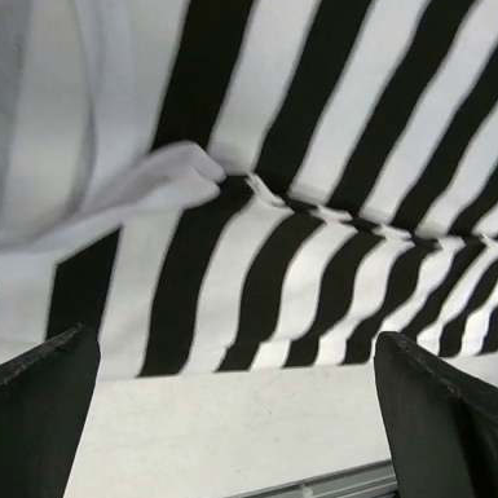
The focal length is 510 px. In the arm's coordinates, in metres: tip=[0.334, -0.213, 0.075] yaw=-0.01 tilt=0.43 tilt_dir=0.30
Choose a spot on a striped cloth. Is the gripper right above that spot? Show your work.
Striped cloth: pixel (274, 247)
Where the gripper would land: (176, 232)
Error right in the image: about 0.039 m
Error up in the image: about -0.020 m
Image right, in the arm's axes = (cos(yaw), sin(yaw)) = (cos(-0.01), sin(-0.01)) = (1.000, -0.010)
Image up, in the arm's axes = (-sin(yaw), cos(yaw)) = (0.010, 1.000)
Move = error right * image right + error up * image up = 0.039 * (1.000, -0.010) + (-0.020) * (0.010, 1.000) = (0.039, -0.020) m
New position = tip + move = (0.334, -0.213) + (0.039, -0.020) = (0.373, -0.233) m
Distance to move = sqrt(0.039^2 + (-0.020)^2) = 0.044 m
Lined up (within 0.02 m)? 0.044 >= 0.02, so no
